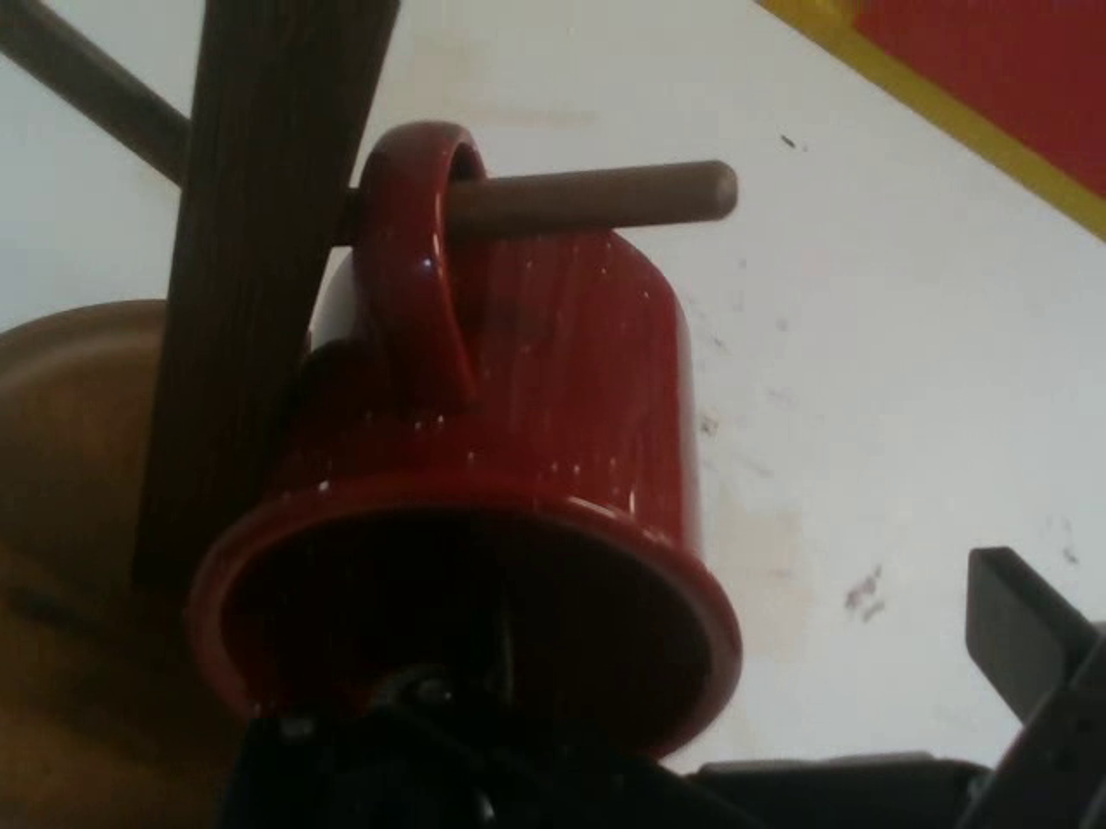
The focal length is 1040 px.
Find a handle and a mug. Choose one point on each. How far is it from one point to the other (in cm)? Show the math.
Handle: pixel (401, 259), depth ~ 16.1 cm
Mug: pixel (489, 448), depth ~ 16.7 cm
Gap across the image ~ 3.2 cm
Depth gap = 16.7 - 16.1 = 0.6 cm
Straight-line distance = sqrt(gap across the image**2 + depth gap**2) = sqrt(3.2**2 + 0.6**2) = 3.3 cm
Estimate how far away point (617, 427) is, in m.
0.180
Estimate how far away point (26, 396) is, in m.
0.269
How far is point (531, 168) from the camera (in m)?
0.419
